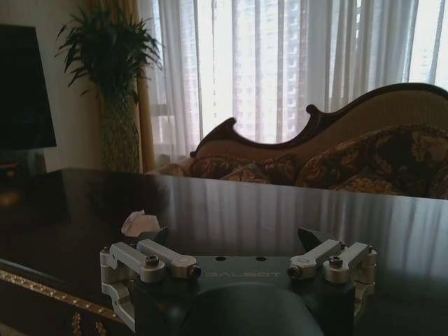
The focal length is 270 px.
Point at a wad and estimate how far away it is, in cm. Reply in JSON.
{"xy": [139, 222], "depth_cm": 42.3}
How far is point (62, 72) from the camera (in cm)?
254.7
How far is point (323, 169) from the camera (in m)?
1.50
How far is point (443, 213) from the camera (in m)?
0.48
